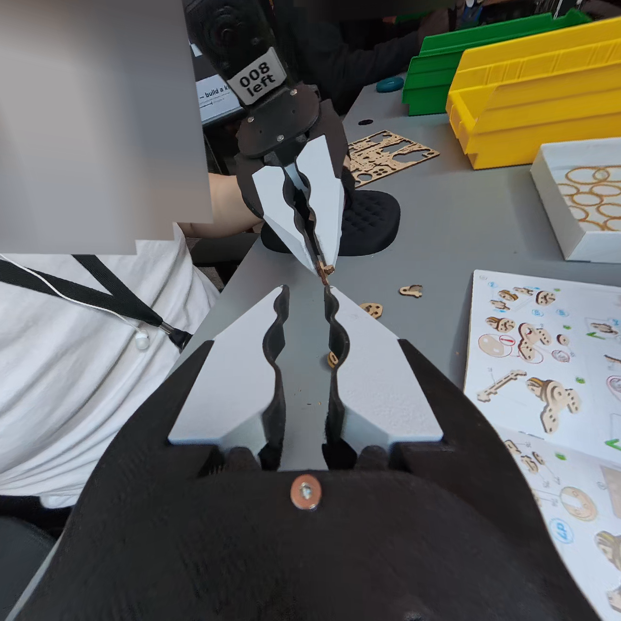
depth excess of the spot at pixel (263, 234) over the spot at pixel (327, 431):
16.1 centimetres
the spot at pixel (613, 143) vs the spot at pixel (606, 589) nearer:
the spot at pixel (606, 589)
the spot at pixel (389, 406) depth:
7.1 centimetres
